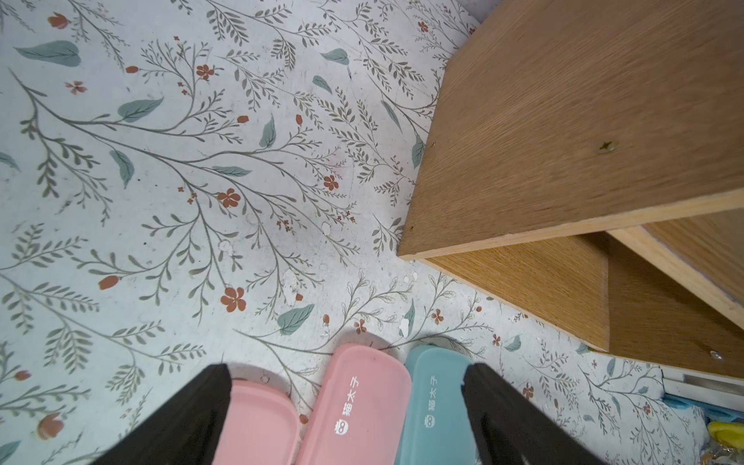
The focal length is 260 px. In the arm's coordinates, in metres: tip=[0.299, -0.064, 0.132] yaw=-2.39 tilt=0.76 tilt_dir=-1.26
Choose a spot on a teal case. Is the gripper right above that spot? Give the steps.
Teal case: at (438, 440)
Going straight down, the gripper lands at: (296, 328)
Error right in the image ≈ 0.118 m
Error up in the image ≈ -0.087 m
Image right, in the arm's axes = (cos(yaw), sin(yaw)) = (cos(-2.39), sin(-2.39)) = (-0.731, -0.683)
Image up, in the arm's axes = (-sin(yaw), cos(yaw)) = (0.683, -0.731)
Move = error right × image right + error up × image up = 0.118 × (-0.731, -0.683) + (-0.087) × (0.683, -0.731) = (-0.146, -0.017) m
Goal = tip + move = (0.299, -0.064) + (-0.146, -0.017) = (0.153, -0.081) m
Distance to move = √((-0.146)² + (-0.017)²) = 0.147 m
Lined up (within 0.02 m)? 0.147 ≥ 0.02, so no
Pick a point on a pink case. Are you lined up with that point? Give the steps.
Pink case: at (352, 434)
Going straight down, the gripper lands at: (296, 328)
Error right in the image ≈ 0.041 m
Error up in the image ≈ -0.070 m
Image right, in the arm's axes = (cos(yaw), sin(yaw)) = (cos(-2.39), sin(-2.39)) = (-0.731, -0.683)
Image up, in the arm's axes = (-sin(yaw), cos(yaw)) = (0.683, -0.731)
Move = error right × image right + error up × image up = 0.041 × (-0.731, -0.683) + (-0.070) × (0.683, -0.731) = (-0.078, 0.023) m
Goal = tip + move = (0.299, -0.064) + (-0.078, 0.023) = (0.221, -0.041) m
Distance to move = √((-0.078)² + 0.023²) = 0.081 m
Lined up (within 0.02 m)? 0.081 ≥ 0.02, so no
